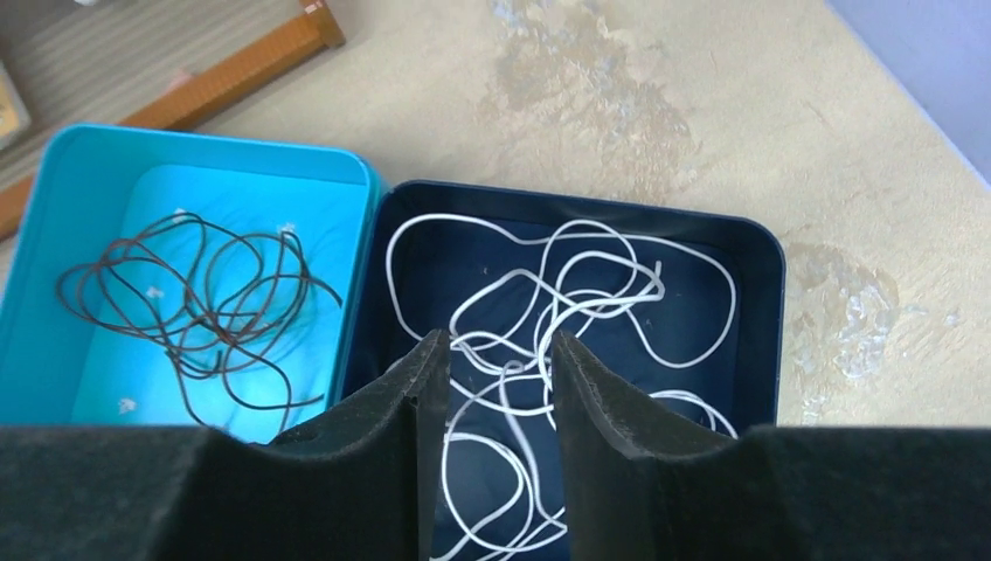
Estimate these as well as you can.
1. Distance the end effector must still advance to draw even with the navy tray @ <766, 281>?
6.6 cm
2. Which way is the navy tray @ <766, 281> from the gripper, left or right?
right
